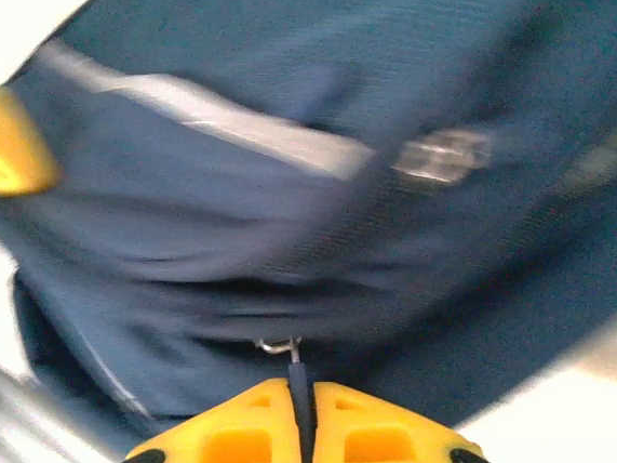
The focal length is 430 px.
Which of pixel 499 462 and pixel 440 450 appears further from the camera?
pixel 499 462

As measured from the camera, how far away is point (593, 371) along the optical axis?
0.180 meters

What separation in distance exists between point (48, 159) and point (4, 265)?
303 millimetres

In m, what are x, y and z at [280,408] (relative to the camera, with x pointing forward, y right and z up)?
(0.076, -0.005, -0.032)

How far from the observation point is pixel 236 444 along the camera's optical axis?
0.231 ft

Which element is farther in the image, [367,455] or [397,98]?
[397,98]

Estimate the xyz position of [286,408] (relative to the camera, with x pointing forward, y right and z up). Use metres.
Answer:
(0.076, -0.004, -0.032)

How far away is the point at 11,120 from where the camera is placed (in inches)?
5.42

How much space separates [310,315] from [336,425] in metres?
0.034

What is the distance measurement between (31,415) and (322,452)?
1.186 ft

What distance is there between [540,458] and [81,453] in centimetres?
29.1

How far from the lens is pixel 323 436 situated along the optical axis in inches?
2.63

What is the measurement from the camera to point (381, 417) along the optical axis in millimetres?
73

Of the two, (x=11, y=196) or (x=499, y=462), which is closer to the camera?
(x=11, y=196)

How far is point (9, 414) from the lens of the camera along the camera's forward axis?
33.7cm

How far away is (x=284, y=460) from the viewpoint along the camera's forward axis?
0.197 ft

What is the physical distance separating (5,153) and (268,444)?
12.2cm

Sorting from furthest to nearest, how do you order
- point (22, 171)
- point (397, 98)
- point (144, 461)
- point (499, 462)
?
point (499, 462) > point (22, 171) > point (397, 98) > point (144, 461)

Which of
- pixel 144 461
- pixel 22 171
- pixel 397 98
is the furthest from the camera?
pixel 22 171

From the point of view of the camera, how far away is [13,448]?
12.89 inches

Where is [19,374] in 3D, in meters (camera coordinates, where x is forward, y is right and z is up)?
(0.340, -0.240, -0.119)

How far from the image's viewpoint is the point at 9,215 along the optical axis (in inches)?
5.19
